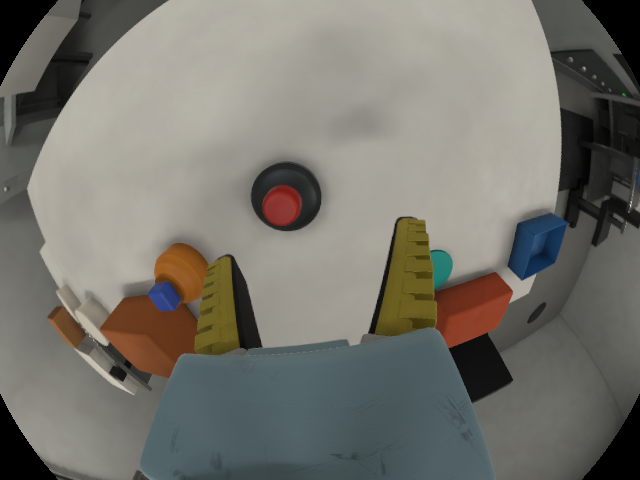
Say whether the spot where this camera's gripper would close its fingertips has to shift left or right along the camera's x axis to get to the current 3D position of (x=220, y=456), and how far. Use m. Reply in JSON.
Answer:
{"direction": "left", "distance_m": 0.017}

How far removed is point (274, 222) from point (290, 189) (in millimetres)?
45

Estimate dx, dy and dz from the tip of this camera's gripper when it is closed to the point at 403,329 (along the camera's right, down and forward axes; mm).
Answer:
(29, 17, -82)

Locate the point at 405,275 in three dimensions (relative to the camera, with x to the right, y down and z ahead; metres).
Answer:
(0.034, 0.014, 0.080)

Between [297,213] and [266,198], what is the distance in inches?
1.62

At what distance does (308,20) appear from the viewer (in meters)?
0.18

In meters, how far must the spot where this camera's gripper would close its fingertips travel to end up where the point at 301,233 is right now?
0.20

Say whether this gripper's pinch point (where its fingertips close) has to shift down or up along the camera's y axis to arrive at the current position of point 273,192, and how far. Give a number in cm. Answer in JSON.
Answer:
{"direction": "up", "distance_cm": 6.5}

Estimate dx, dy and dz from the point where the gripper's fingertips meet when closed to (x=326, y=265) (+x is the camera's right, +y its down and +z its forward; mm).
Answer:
(15, 34, 221)

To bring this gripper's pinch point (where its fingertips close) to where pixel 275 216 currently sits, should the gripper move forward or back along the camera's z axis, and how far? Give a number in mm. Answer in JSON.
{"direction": "forward", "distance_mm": 114}

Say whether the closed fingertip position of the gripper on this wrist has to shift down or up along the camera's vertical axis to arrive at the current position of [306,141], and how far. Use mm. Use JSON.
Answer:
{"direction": "up", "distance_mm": 142}

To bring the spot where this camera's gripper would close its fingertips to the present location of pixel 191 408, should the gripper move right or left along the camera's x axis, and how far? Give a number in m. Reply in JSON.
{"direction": "left", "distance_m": 0.029}

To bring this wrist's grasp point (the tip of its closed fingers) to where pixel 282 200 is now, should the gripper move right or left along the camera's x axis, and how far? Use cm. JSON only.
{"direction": "left", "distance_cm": 4.0}

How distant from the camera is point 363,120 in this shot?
0.830 feet

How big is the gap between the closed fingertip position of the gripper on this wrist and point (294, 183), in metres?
0.15

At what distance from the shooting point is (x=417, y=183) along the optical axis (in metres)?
0.29

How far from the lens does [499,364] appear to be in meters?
0.82

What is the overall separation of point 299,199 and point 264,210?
0.147 ft

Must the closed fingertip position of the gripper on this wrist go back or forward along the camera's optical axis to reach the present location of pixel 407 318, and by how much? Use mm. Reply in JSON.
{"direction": "back", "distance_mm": 79}

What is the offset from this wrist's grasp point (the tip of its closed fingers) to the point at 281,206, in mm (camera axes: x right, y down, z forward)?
(-42, -49, 108)
